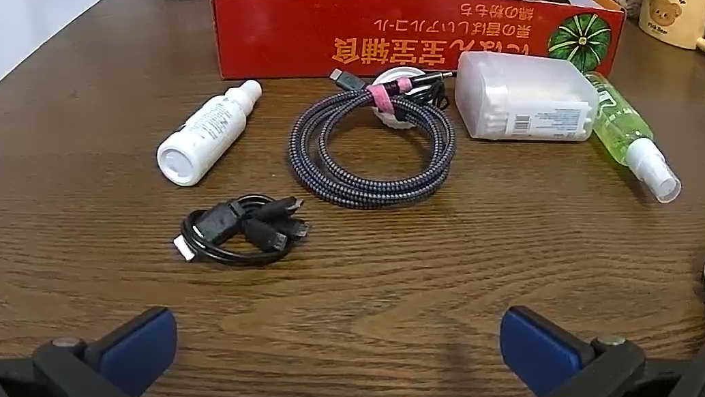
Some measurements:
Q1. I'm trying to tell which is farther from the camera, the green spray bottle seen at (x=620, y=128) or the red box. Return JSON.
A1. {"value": "red box"}

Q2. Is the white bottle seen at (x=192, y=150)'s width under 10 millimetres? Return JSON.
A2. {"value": false}

